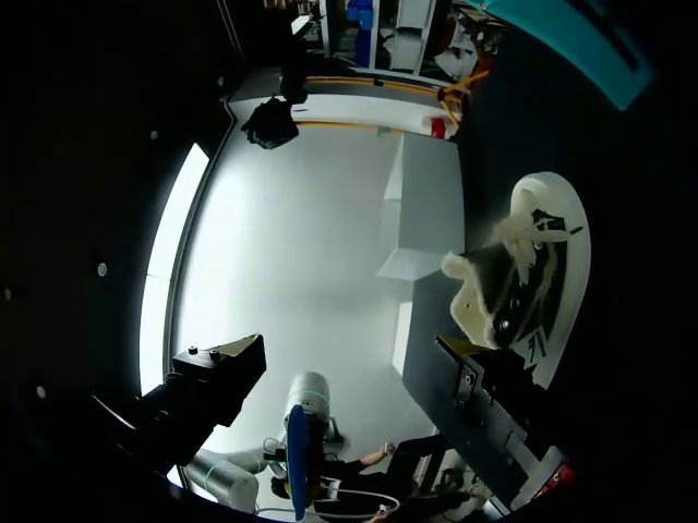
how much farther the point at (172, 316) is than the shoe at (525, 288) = 1.41m
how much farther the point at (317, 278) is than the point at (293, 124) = 0.38m
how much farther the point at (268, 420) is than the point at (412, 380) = 0.83m
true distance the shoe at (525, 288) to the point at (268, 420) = 1.97m
